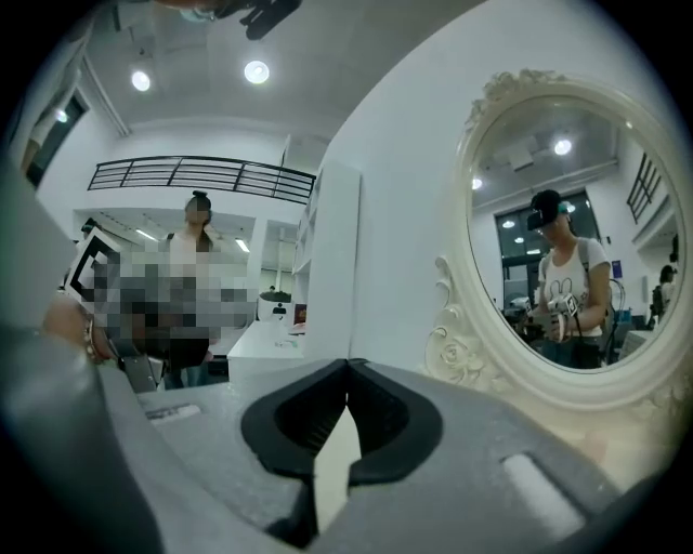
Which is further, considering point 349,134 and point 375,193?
point 349,134

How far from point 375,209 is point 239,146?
4.338 meters

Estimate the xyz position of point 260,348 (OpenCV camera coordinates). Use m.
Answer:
(-0.462, 0.388, 0.765)

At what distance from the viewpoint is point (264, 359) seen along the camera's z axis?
2.156 ft

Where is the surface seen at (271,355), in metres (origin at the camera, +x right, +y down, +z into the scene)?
(-0.370, 0.386, 0.705)

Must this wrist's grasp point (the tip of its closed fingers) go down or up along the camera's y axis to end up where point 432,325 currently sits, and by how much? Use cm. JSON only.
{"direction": "down", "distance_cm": 8.6}

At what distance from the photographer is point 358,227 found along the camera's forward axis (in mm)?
931

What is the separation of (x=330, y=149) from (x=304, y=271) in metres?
2.222

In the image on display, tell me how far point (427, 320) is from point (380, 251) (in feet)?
1.202

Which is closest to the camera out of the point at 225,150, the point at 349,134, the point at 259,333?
the point at 259,333

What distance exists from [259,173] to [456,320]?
156.49 inches

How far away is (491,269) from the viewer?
29.2cm

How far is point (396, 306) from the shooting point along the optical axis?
56.7 cm

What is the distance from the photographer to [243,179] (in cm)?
272.9

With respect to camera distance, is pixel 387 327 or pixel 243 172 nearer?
pixel 387 327

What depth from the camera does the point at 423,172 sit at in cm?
50.0

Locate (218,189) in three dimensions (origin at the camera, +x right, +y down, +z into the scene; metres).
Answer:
(-2.503, -1.670, 2.454)

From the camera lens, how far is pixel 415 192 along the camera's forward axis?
1.772 ft

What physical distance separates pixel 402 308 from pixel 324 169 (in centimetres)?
91.5

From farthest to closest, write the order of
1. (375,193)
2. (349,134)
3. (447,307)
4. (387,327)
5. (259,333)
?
(349,134) > (259,333) > (375,193) > (387,327) > (447,307)

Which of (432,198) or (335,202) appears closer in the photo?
(432,198)

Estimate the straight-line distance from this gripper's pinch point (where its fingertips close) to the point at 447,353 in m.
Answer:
0.326

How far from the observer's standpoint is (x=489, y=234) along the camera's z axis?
303 mm

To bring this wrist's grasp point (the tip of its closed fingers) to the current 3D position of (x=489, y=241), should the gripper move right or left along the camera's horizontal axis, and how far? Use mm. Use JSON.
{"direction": "right", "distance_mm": 334}

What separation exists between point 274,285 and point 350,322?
4119mm

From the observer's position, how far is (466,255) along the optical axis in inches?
12.31

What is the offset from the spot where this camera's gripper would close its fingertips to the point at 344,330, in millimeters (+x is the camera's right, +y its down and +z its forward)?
(-7, 237, 733)
